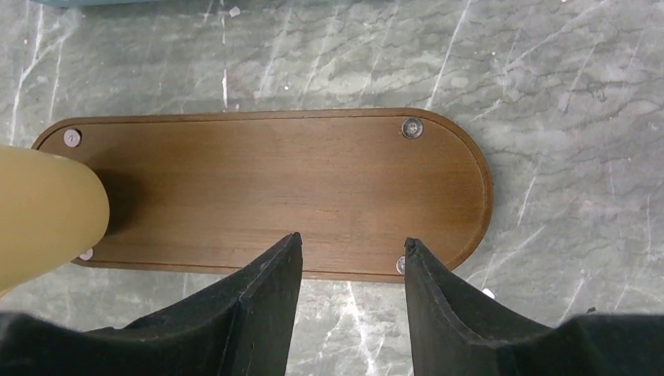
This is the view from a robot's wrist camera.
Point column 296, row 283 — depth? It's 138 mm away.
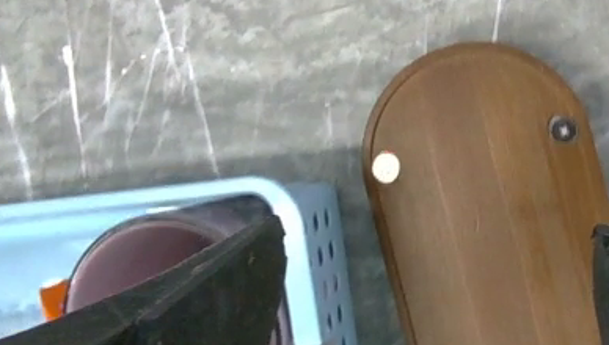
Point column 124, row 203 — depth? It's 290 mm away.
